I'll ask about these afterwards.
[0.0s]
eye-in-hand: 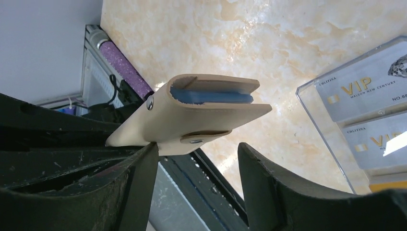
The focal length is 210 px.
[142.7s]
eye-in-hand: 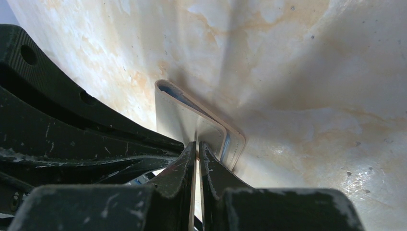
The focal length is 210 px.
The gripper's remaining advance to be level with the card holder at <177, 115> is 20 mm.
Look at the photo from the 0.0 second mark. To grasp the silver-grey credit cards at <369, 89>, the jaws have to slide right.
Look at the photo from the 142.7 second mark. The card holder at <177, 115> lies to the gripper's left.
